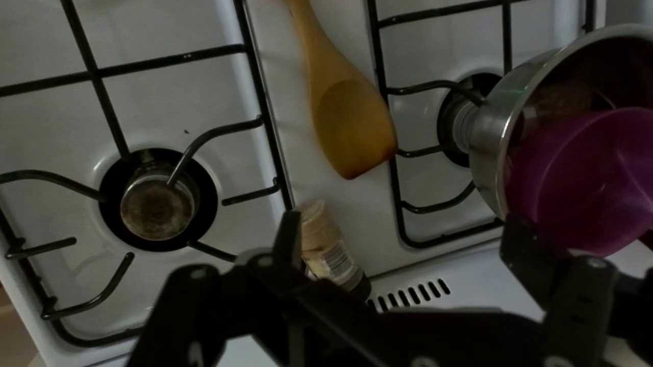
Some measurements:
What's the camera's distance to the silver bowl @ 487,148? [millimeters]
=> 292
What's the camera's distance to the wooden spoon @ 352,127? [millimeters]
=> 335
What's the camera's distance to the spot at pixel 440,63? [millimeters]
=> 370
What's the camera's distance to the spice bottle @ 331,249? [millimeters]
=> 327
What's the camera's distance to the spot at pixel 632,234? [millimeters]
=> 309
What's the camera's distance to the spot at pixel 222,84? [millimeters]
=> 330
